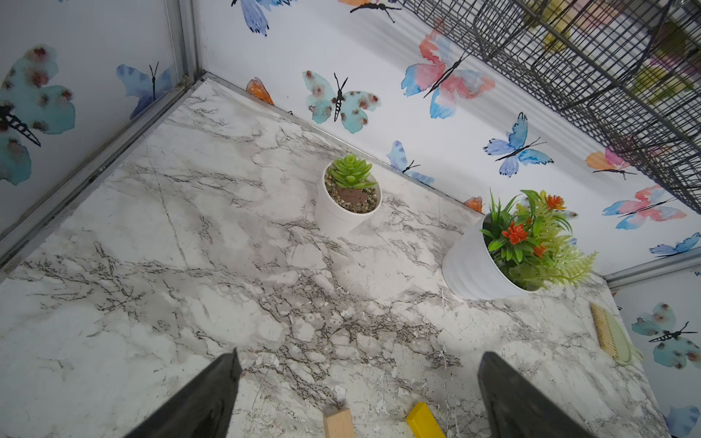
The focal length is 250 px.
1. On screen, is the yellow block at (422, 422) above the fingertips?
no
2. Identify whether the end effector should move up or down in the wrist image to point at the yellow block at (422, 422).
down
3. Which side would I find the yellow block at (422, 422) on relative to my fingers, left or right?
right
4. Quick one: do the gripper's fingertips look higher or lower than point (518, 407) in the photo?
higher
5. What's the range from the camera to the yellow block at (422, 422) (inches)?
around 12 in
